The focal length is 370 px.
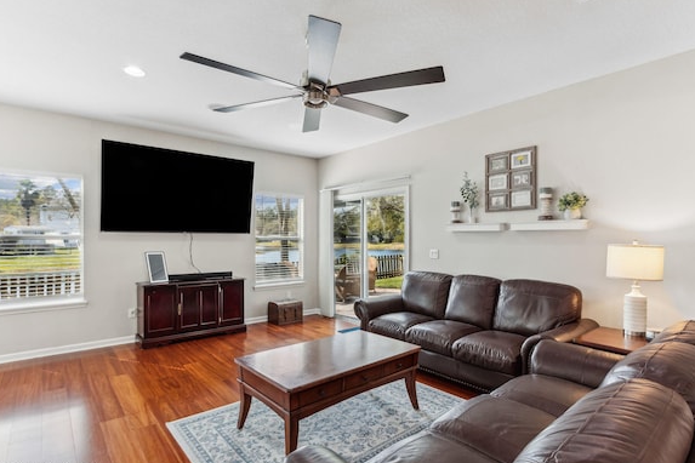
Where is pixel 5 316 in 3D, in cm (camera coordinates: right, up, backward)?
(-367, -92, -399)

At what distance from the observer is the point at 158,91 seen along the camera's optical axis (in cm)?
360

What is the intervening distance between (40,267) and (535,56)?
547cm

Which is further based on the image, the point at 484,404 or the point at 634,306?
the point at 634,306

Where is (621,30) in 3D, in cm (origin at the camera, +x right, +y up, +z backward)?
(188, 138, -249)

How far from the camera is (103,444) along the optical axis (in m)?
2.39

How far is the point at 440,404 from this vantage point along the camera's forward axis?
2903mm

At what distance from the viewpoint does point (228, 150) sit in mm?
5512

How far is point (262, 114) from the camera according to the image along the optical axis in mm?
4207

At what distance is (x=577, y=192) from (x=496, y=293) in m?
1.21

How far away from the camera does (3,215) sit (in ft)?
13.3

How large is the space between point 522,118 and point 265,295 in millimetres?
4380

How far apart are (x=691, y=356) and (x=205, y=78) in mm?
3699

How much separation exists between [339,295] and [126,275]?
313cm

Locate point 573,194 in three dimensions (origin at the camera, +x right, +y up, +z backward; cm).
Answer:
(207, 34, -332)

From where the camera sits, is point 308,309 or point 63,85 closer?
point 63,85

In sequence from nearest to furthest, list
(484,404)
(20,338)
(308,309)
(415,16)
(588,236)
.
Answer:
(484,404) < (415,16) < (588,236) < (20,338) < (308,309)

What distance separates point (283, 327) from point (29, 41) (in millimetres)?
4155

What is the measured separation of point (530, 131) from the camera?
373 cm

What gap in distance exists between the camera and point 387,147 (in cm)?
531

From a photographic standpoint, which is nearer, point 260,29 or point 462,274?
point 260,29

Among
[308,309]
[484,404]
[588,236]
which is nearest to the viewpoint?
[484,404]

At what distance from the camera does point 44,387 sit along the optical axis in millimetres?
3302
